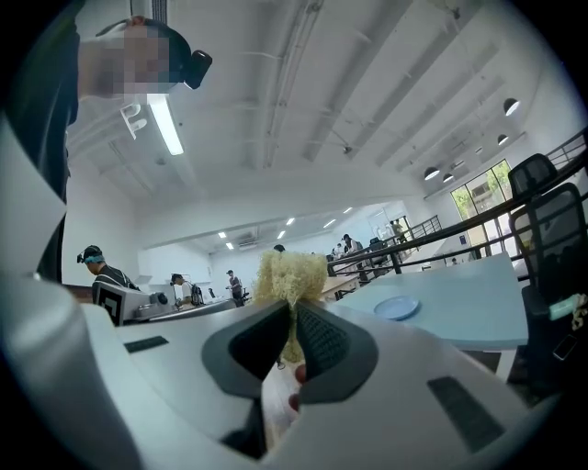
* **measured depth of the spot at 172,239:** 2.01 m
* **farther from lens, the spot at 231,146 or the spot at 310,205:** the spot at 310,205
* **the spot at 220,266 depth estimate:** 5.44 m
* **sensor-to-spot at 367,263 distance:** 3.28 m
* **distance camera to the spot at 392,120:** 2.61 m
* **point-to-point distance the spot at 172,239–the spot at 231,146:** 2.04 m
